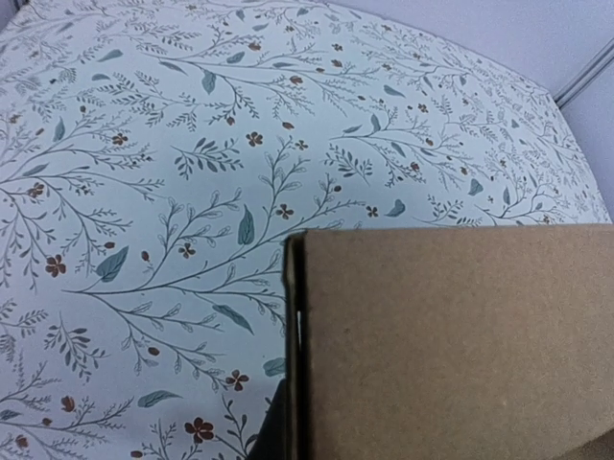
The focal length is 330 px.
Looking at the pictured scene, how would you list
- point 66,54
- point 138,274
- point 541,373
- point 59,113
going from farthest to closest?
point 66,54
point 59,113
point 138,274
point 541,373

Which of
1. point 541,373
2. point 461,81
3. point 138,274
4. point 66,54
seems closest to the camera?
point 541,373

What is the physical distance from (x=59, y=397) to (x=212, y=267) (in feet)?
0.514

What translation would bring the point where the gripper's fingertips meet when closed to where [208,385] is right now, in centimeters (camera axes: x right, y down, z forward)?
(-6.7, 5.9, 11.0)

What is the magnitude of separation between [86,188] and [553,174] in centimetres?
64.7

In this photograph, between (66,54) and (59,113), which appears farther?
(66,54)

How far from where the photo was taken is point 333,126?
33.2 cm

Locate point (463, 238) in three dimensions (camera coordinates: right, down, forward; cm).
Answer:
(3.3, 0.3, 6.2)

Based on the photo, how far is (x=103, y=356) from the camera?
189 mm

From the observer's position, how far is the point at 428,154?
1.172ft

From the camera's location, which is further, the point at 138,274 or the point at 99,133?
the point at 99,133

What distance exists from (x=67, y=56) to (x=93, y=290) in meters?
0.291

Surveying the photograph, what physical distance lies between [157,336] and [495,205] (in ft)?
1.270

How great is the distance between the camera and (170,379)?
19.7cm

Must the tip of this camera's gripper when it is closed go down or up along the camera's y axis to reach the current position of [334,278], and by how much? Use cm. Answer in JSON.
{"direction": "up", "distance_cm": 4.3}

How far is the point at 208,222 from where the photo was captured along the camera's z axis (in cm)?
25.3

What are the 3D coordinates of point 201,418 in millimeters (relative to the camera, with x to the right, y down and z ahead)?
(-70, 133, 192)

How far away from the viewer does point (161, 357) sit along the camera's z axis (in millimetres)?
201

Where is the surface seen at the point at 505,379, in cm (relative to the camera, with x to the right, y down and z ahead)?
(3.5, 2.7, 4.5)

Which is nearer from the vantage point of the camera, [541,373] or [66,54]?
[541,373]

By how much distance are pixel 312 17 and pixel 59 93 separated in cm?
35.8

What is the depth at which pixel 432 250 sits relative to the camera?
0.199 feet

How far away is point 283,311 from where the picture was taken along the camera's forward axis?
240mm

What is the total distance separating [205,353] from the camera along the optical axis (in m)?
0.212

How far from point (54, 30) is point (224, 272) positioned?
0.409m

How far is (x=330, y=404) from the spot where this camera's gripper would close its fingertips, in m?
0.053

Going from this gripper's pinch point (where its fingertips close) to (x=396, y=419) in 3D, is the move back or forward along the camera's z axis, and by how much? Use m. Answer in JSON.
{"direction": "back", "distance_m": 0.048}
